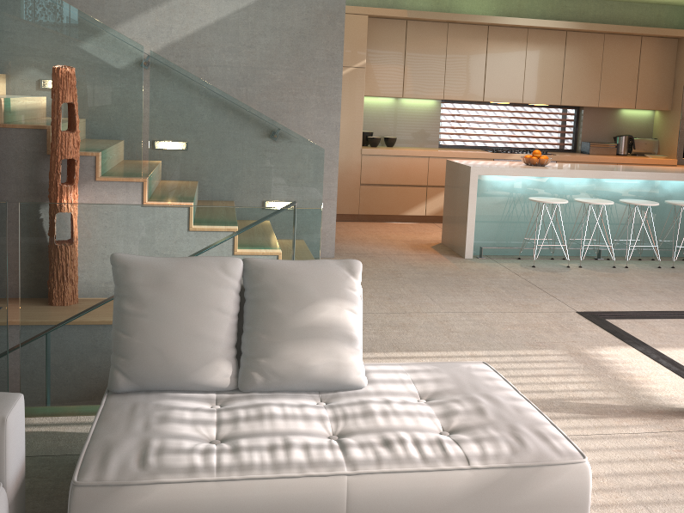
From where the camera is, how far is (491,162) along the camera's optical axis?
7.78 metres

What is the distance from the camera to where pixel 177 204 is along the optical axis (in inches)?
214

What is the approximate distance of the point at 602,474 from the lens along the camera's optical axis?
3212 mm

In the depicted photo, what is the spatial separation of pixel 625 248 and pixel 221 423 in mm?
6070

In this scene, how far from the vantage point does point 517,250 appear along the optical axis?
764cm

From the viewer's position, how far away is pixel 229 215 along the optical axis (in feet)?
11.4

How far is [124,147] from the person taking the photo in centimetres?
538

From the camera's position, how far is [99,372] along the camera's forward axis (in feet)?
11.6

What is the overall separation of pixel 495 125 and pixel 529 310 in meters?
4.96

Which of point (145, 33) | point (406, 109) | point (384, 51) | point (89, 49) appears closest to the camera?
point (89, 49)

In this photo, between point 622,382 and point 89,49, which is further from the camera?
point 89,49

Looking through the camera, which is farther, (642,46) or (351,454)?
(642,46)

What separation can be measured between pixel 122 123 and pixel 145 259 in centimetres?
279

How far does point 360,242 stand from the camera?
26.1 feet

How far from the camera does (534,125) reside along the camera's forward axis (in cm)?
1014

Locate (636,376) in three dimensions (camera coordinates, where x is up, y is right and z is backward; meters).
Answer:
(-0.68, 1.68, -4.36)

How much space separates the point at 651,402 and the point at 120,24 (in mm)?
5091

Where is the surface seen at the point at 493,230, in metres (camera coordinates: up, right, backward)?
(0.26, 1.51, -7.55)

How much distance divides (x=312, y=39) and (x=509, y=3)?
4.00 meters

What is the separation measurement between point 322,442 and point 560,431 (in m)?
0.82

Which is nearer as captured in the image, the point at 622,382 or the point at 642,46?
the point at 622,382

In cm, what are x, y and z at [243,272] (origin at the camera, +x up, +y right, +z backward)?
(-6, -38, -296)

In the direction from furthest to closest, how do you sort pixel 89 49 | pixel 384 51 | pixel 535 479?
1. pixel 384 51
2. pixel 89 49
3. pixel 535 479
